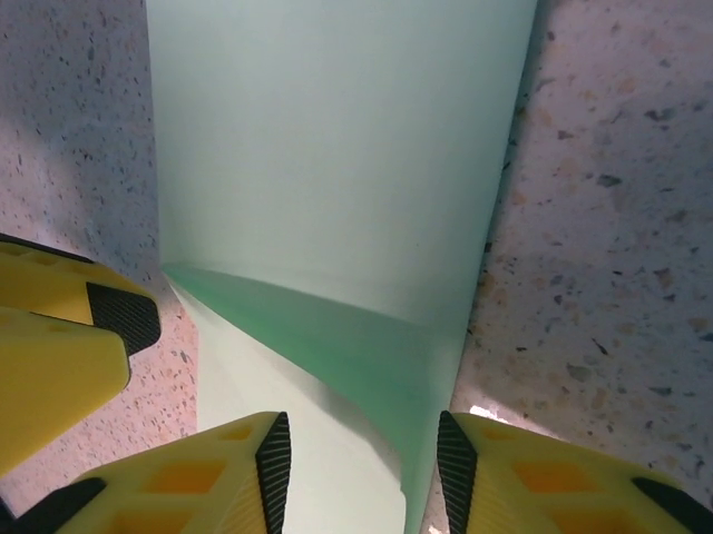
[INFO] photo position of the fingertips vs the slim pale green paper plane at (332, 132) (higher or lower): Lower
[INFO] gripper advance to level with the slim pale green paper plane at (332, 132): 4.7 centimeters
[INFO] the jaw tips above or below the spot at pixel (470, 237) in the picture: Below
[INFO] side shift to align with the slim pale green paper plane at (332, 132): Left 0.8 centimeters
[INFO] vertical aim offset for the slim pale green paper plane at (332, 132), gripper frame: Up 5.5 centimeters
